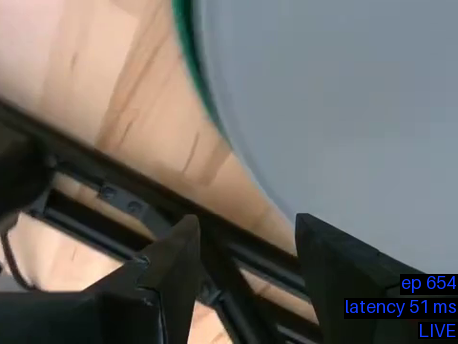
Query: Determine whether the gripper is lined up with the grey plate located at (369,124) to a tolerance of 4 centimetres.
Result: No.
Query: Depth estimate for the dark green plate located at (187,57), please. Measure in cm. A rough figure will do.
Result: 18 centimetres.
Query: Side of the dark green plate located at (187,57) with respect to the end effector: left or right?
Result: Left.
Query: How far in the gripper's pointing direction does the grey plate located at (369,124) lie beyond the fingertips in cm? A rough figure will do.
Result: 9 centimetres.
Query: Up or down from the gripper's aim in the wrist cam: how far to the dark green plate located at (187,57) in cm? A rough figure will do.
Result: 6 centimetres up.
